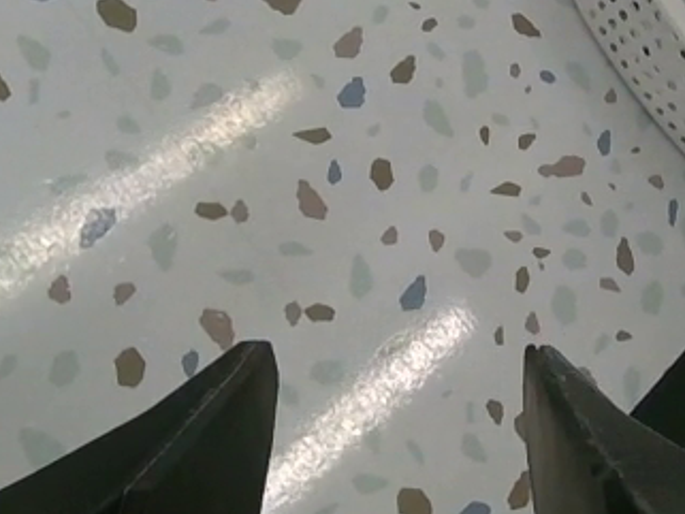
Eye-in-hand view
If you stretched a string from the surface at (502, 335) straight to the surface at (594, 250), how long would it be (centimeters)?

About 7.5 cm, straight-line.

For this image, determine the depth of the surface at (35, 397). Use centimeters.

34.3 cm, roughly.

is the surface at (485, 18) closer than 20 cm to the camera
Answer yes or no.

No

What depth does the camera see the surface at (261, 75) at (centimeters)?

About 39.6 cm.

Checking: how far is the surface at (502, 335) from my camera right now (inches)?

It's roughly 16.3 in from the lens.

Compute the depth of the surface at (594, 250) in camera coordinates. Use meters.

The surface at (594, 250) sits about 0.440 m away.

